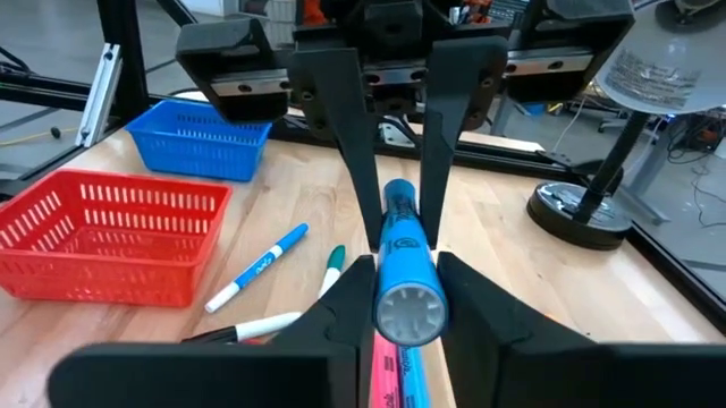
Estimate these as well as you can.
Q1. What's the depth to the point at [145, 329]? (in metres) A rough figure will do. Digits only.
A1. 0.26

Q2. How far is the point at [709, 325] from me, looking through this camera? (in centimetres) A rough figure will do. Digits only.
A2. 36

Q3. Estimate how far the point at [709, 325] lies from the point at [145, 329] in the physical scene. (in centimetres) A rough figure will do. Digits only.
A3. 52

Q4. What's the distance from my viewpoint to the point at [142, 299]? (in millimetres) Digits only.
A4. 272

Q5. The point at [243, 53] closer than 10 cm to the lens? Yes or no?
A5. no

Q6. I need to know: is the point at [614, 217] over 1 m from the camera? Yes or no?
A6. no

